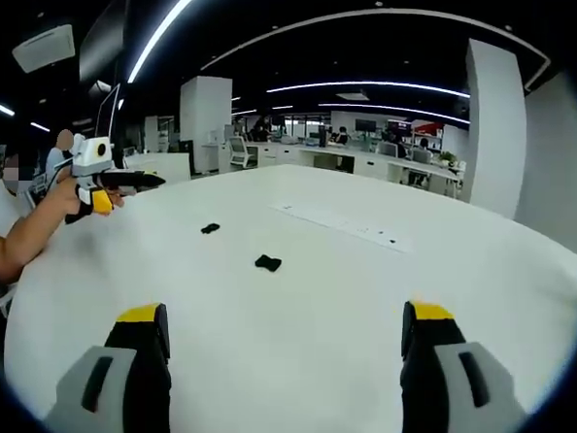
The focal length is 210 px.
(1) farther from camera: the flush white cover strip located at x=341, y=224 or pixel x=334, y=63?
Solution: pixel x=334, y=63
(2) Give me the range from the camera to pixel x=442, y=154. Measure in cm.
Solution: 358.7
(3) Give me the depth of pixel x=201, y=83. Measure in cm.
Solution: 375.5
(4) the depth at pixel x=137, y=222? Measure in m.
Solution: 0.347
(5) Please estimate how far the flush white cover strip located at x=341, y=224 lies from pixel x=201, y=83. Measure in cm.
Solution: 509.3
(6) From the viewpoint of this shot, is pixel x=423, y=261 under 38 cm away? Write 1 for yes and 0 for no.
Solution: 1
